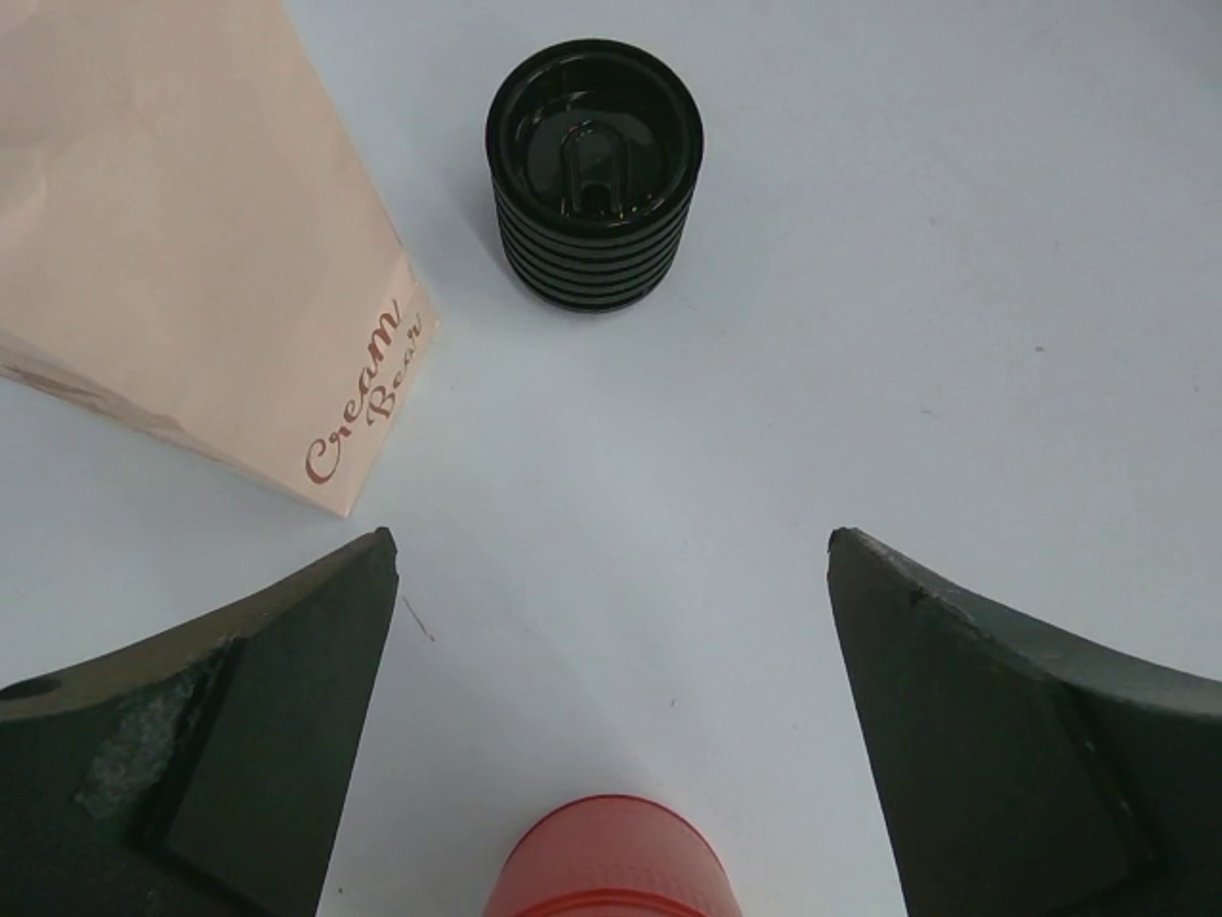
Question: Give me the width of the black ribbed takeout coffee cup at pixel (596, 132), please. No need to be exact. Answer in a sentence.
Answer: The breadth of the black ribbed takeout coffee cup at pixel (596, 132) is about 8 cm.

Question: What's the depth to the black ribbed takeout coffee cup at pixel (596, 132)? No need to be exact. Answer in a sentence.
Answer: The z-distance from the camera to the black ribbed takeout coffee cup at pixel (596, 132) is 33 cm.

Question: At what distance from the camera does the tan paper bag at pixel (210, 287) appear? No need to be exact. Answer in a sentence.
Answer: The tan paper bag at pixel (210, 287) is at a depth of 21 cm.

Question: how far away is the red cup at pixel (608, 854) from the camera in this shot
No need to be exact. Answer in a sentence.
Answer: The range from the camera to the red cup at pixel (608, 854) is 23 cm.

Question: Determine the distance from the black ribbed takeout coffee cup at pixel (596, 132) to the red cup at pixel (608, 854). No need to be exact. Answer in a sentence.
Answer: The black ribbed takeout coffee cup at pixel (596, 132) and the red cup at pixel (608, 854) are 28 cm apart.

